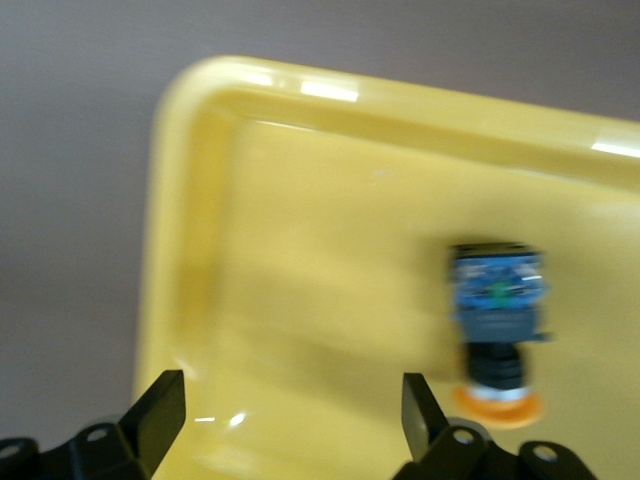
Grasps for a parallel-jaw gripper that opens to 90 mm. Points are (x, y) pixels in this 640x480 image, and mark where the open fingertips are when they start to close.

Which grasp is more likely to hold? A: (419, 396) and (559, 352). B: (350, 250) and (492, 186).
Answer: A

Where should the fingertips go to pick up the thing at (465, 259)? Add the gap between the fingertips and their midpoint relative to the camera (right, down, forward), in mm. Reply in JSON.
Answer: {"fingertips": [[429, 330], [552, 322]], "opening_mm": 57, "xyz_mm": [82, 42, 189]}

